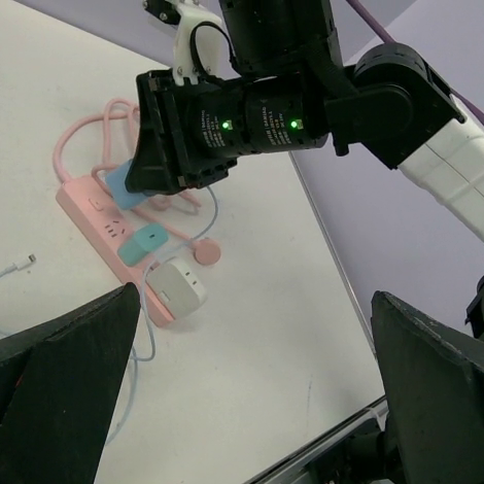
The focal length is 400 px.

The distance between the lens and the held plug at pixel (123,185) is 41.4 centimetres.
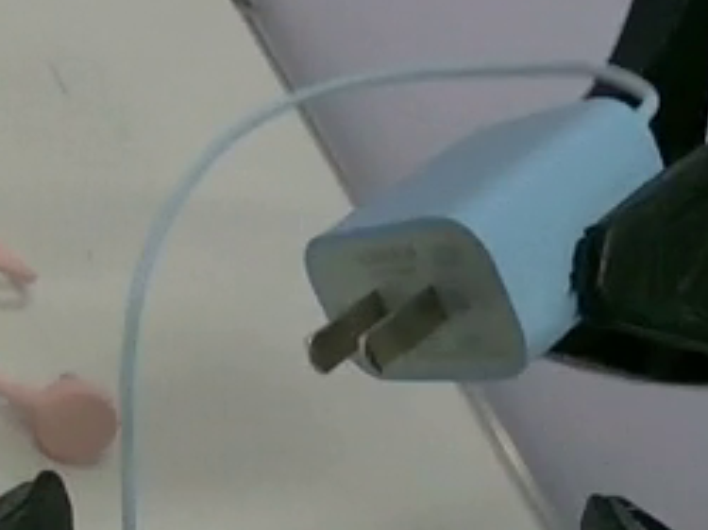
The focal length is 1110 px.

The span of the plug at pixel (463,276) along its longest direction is 6.1 centimetres.
